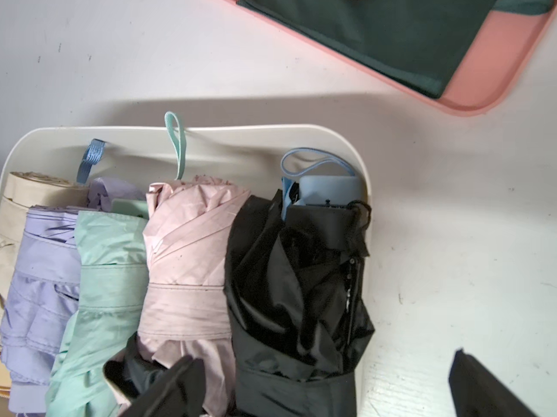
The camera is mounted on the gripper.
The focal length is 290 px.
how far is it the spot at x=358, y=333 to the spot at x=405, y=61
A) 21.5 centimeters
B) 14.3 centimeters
A) 21.5 centimeters
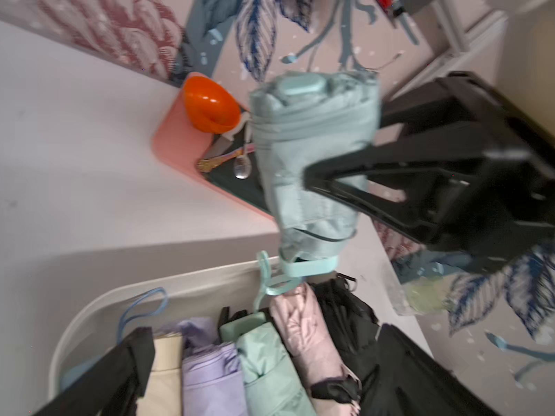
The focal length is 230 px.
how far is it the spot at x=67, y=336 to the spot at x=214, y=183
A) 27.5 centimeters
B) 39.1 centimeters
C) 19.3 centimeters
A) 27.5 centimeters
